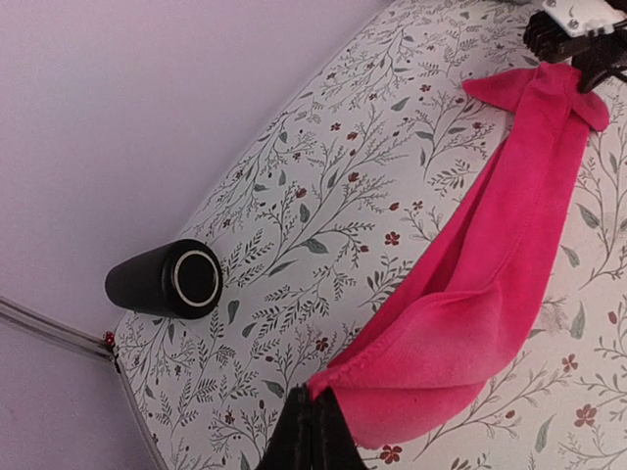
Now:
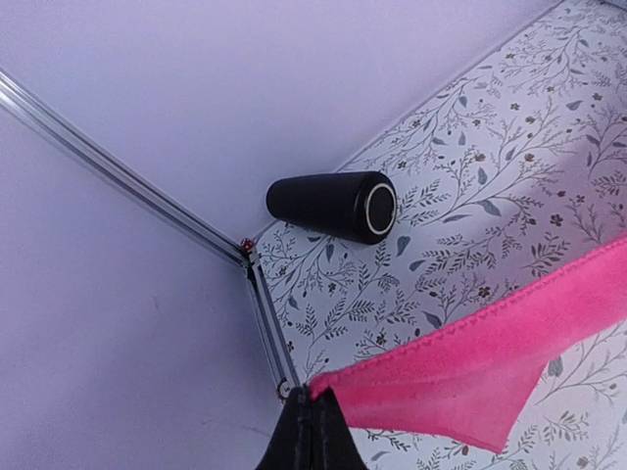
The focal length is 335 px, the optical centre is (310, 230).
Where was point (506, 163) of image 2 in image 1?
[328, 191]
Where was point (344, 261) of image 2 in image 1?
[184, 340]
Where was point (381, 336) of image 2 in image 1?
[229, 414]
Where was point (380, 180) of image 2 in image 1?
[189, 248]
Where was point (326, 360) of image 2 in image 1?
[187, 448]
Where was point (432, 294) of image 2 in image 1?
[268, 359]
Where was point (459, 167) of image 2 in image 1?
[281, 210]
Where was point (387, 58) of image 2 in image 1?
[195, 114]
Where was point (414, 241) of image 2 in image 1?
[243, 303]
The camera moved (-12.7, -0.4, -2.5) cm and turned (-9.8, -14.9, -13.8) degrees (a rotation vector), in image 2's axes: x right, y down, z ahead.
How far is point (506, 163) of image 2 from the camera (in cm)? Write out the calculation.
Match in image 1: (328, 191)
Lens distortion: too large to triangulate
Depth ≈ 40.4 cm
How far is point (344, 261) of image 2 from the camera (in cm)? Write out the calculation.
Match in image 1: (184, 340)
Lens distortion: too large to triangulate
Depth ≈ 48.6 cm
